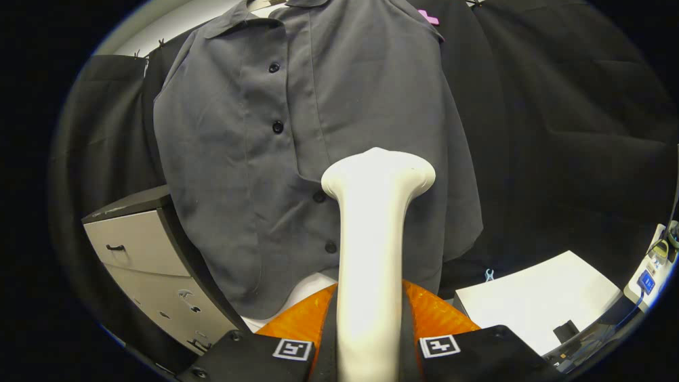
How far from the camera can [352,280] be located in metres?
0.11

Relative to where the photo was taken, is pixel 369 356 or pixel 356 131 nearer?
pixel 369 356

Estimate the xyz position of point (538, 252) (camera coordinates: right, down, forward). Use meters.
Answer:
(1.094, 0.400, 0.819)

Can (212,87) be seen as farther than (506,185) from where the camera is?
No

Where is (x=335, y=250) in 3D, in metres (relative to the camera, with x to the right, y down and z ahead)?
(-0.007, 0.086, 0.269)

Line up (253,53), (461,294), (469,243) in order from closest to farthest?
(253,53), (469,243), (461,294)

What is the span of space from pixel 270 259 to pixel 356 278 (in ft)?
0.67

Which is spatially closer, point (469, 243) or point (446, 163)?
point (446, 163)

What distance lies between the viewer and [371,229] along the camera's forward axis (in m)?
0.12

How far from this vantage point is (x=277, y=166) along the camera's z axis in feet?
0.81

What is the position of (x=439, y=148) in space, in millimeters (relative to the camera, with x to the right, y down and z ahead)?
(110, -55, 226)

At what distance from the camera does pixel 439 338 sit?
0.198 feet

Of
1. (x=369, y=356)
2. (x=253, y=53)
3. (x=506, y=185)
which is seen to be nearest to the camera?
(x=369, y=356)

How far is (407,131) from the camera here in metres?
0.23

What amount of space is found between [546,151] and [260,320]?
1.24m

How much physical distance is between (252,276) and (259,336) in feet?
0.79

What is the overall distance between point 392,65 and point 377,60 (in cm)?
2.0

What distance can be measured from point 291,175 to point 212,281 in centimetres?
28.1

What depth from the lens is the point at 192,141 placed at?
9.81 inches

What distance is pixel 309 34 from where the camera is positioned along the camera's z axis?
0.23 m

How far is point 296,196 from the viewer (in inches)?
9.90

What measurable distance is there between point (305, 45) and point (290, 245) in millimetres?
299

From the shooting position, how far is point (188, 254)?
0.29 m
